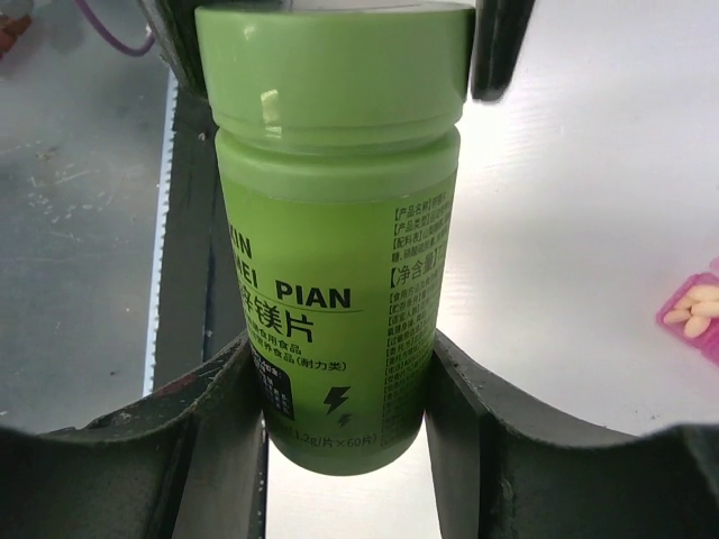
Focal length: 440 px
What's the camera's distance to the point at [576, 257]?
293 mm.

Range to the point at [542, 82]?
316 mm.

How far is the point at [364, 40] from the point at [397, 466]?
309 mm.

